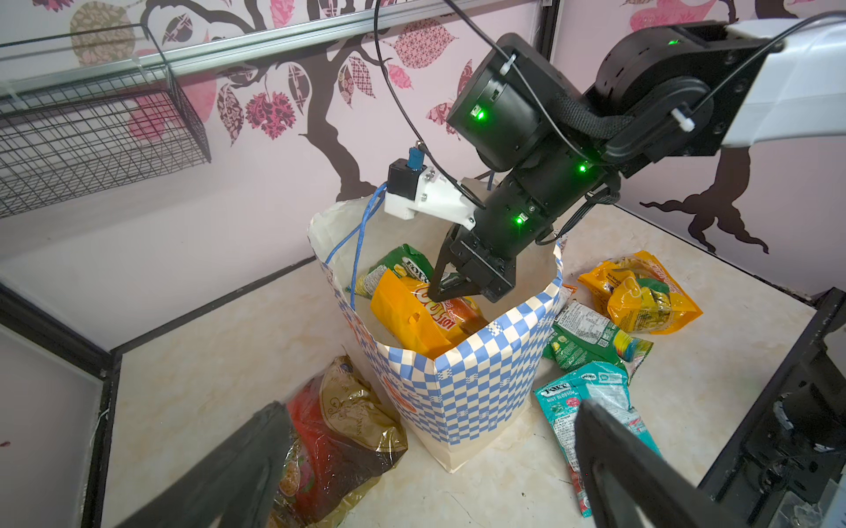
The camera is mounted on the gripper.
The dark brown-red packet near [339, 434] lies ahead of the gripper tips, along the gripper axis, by 18.2 cm.
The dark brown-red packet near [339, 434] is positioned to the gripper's left.
